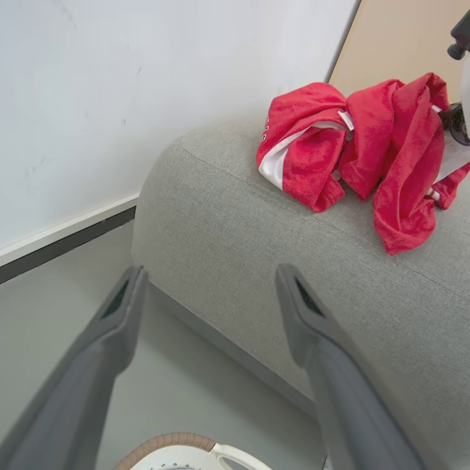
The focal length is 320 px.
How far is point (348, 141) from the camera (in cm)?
35.1
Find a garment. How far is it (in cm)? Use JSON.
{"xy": [369, 136], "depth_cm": 33.5}
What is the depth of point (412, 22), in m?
1.172
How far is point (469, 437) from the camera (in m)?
0.319
